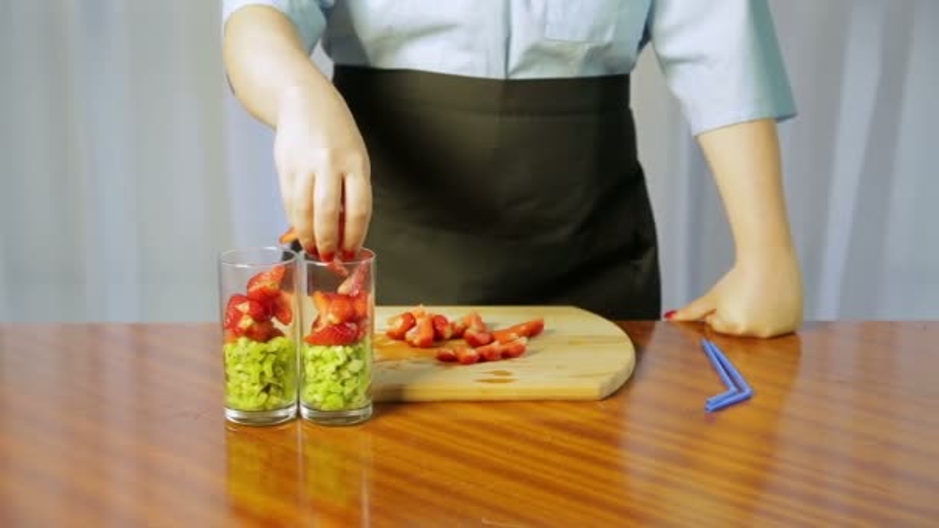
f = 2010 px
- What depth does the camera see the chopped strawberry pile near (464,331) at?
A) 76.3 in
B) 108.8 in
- A
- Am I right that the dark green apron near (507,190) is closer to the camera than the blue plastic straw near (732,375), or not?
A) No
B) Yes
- A
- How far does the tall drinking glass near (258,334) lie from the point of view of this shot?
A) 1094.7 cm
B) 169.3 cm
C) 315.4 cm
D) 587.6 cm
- B
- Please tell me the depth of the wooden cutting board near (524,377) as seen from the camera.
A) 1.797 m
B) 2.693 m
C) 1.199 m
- A
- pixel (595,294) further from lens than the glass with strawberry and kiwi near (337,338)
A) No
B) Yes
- B
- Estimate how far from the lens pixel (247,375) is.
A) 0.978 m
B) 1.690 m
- B
